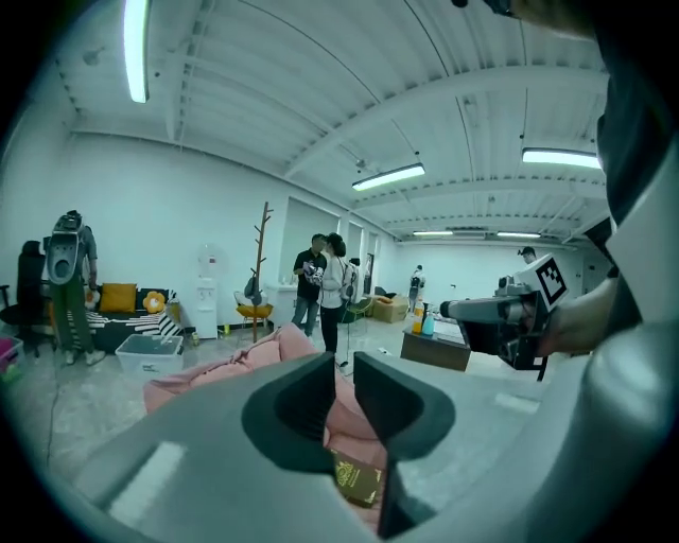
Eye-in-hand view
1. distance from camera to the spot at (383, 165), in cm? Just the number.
222.4
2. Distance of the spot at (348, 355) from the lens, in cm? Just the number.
203.8
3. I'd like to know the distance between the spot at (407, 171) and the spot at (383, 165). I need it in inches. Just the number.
23.3
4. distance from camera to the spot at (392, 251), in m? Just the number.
5.618
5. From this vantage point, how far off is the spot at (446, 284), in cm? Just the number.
471.0
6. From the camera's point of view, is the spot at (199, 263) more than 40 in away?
yep
